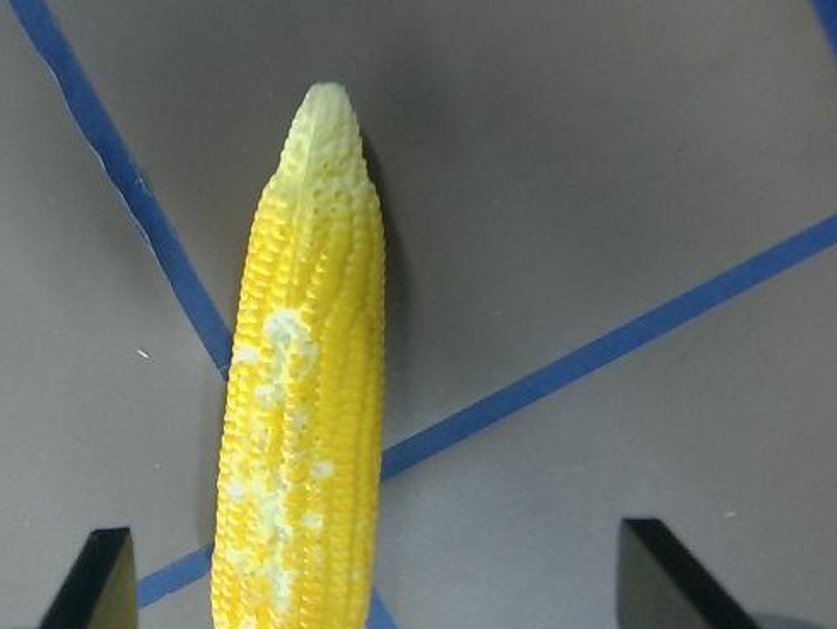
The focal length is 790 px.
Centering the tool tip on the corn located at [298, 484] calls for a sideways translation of 1.6 cm left.
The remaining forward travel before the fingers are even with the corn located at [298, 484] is 6.3 cm.
